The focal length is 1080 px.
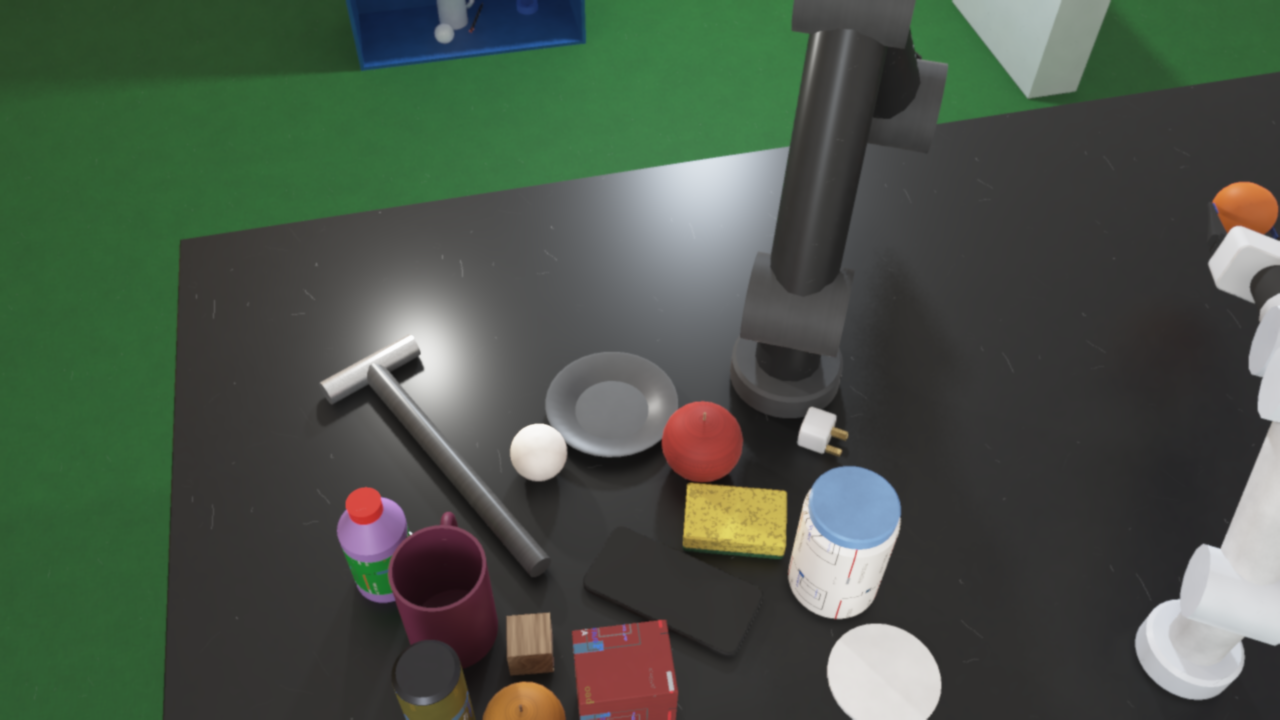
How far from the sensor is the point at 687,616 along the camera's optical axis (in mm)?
1001

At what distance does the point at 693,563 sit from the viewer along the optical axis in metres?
1.04

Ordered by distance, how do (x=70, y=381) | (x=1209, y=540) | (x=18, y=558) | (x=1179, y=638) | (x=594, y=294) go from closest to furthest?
1. (x=1179, y=638)
2. (x=1209, y=540)
3. (x=594, y=294)
4. (x=18, y=558)
5. (x=70, y=381)

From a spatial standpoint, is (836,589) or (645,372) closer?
(836,589)

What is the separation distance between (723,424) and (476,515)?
26.1 cm

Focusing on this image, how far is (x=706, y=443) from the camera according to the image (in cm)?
105.3

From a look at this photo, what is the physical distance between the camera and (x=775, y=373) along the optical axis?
1.14 m

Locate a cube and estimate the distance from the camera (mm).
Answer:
[529,644], 948 mm

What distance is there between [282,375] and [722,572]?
53.0cm

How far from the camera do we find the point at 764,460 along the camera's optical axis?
1124 mm

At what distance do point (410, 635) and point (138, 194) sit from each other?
5.627ft

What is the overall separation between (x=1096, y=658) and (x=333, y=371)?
2.699ft

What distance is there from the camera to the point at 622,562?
1036 mm

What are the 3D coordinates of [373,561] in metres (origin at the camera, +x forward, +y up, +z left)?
(0.957, -0.178, 0.235)

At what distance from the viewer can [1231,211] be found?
1192mm

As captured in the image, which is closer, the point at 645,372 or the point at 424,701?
the point at 424,701

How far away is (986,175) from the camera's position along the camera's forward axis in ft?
4.65

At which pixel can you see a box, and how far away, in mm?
[625, 672], 848 mm

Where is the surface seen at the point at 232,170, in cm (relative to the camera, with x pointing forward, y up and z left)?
(235.7, 41.2, 88.6)
